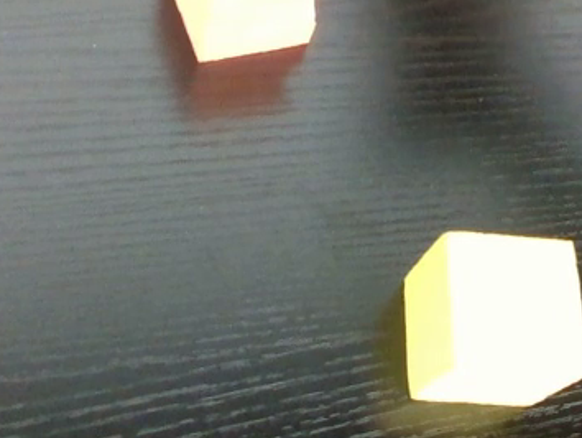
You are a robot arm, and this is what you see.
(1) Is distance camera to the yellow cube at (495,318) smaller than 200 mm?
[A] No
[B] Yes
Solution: [A]
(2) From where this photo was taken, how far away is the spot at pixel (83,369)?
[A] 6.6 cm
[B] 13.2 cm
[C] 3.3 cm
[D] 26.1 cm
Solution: [D]
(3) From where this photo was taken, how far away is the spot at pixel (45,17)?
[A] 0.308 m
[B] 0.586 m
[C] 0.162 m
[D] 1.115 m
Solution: [A]
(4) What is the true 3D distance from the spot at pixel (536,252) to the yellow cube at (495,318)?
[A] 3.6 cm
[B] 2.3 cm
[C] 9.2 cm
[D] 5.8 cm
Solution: [B]
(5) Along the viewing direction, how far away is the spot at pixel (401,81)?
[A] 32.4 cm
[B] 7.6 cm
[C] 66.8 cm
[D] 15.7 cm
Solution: [A]
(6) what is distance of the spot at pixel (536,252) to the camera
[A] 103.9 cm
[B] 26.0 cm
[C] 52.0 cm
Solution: [B]
